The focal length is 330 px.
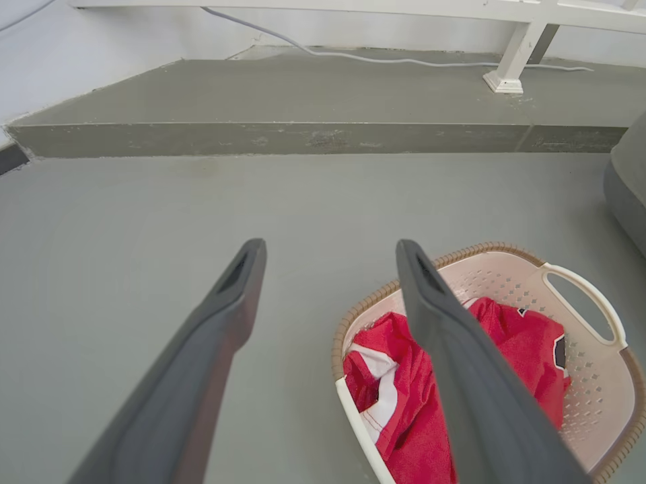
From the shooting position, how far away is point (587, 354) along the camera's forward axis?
0.36m

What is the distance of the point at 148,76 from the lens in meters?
0.68

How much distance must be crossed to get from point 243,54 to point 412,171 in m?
0.52

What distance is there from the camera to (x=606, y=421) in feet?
1.05

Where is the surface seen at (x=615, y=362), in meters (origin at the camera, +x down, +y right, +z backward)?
(0.126, 0.304, -0.337)

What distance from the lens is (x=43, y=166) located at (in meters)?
0.61

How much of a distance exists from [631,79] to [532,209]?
0.63 m

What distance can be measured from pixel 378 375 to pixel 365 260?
0.21 m

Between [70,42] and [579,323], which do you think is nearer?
[579,323]

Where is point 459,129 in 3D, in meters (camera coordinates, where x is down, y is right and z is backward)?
(-0.231, 0.277, -0.664)

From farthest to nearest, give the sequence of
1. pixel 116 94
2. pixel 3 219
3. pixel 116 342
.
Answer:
pixel 116 94 → pixel 3 219 → pixel 116 342

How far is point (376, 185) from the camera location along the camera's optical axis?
638 millimetres

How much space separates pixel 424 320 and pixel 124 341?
0.47 m

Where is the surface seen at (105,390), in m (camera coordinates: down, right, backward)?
(0.185, -0.270, -0.402)

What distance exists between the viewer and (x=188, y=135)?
24.19 inches

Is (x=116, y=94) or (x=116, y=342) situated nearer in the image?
(x=116, y=342)

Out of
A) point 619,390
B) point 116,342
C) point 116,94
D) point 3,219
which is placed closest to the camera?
point 619,390

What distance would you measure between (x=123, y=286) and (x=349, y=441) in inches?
14.97

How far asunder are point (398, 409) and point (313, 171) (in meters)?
0.45

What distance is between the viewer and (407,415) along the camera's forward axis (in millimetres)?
343

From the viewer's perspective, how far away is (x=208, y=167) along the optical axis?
63.7 cm

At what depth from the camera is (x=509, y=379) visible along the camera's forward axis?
0.216ft

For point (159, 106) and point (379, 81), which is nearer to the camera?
point (159, 106)
